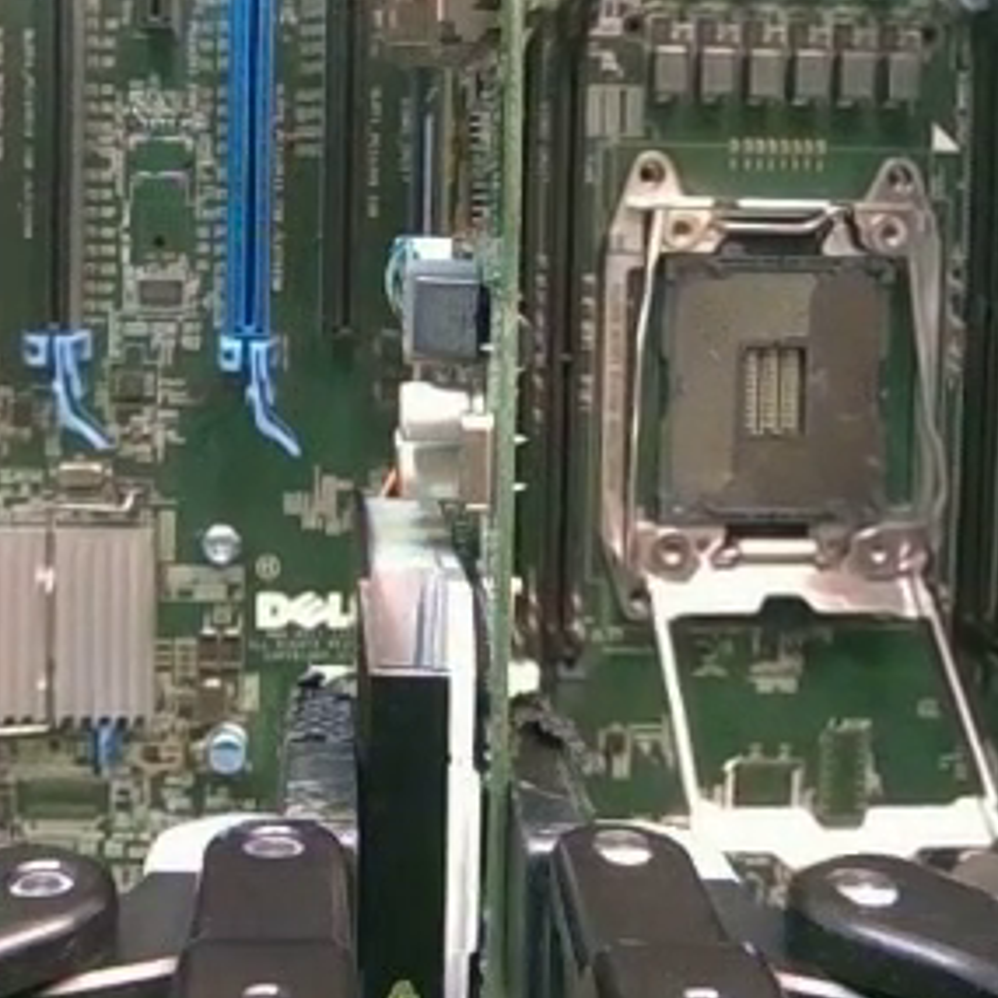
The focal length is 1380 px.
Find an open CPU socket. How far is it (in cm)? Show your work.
Position in the image: (779, 379)
Endpoints: (600, 522), (948, 485)
Span in the image = sqrt((948 - 600)^2 + (522 - 485)^2) = 350 px
True span: about 7.9 cm
Depth = focal length * true span / span in the image = 1380 * 7.9 / 350 = 31.1 cm
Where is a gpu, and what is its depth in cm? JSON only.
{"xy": [418, 786], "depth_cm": 12.5}
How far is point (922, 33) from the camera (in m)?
0.304
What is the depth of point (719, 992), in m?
0.083
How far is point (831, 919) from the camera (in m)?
0.094
